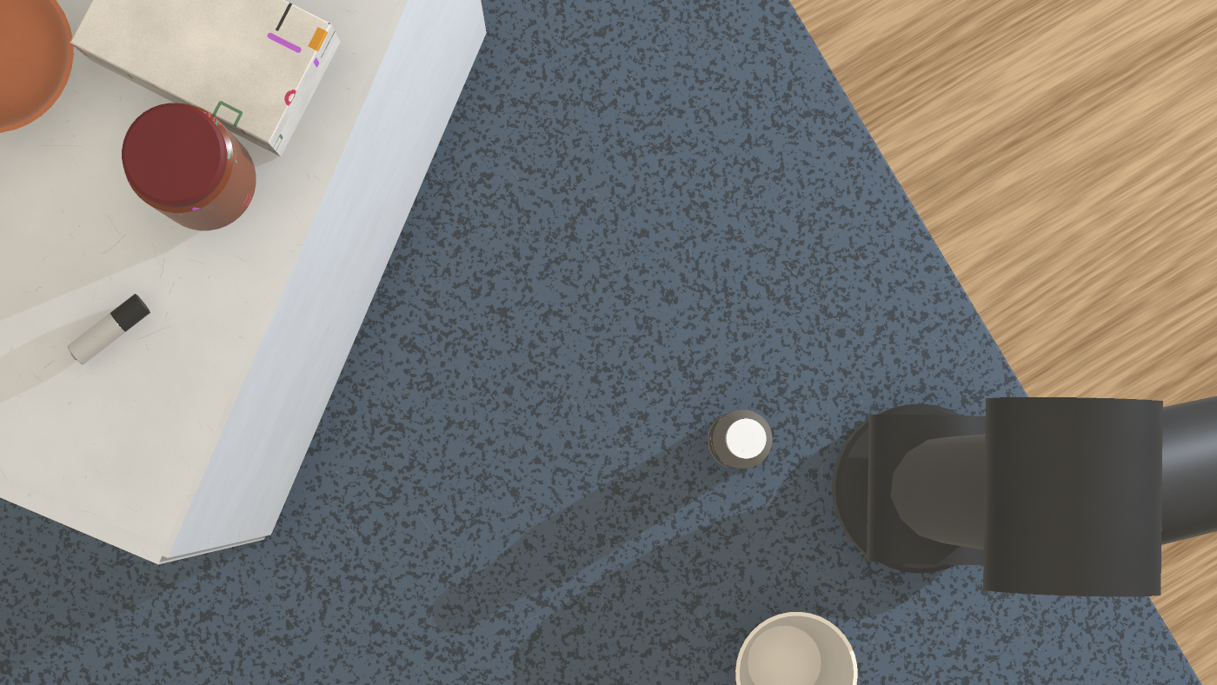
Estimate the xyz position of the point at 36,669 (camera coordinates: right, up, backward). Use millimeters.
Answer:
(-452, -258, -2006)

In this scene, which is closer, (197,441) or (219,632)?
(197,441)

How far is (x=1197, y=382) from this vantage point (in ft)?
8.829

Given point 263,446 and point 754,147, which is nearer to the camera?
point 263,446

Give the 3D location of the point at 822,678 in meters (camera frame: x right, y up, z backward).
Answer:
(0.168, -0.264, -1.998)

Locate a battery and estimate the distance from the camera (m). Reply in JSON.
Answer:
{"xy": [108, 329], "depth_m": 1.476}

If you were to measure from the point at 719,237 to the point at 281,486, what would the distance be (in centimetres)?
40.1

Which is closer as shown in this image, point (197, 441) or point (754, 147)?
point (197, 441)

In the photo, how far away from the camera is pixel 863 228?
2035 mm

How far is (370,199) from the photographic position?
173.5 cm

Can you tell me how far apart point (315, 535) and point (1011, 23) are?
3.530ft

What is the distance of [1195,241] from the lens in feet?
8.853

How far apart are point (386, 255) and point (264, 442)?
313 mm

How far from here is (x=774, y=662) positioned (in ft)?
6.604

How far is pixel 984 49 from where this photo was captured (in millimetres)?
2704

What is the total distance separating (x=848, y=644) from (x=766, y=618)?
0.122 metres

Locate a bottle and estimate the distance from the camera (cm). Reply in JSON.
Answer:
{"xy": [740, 439], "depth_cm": 191.0}

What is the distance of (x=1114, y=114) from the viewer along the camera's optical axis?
2.704m

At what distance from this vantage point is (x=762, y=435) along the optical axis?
6.267 feet
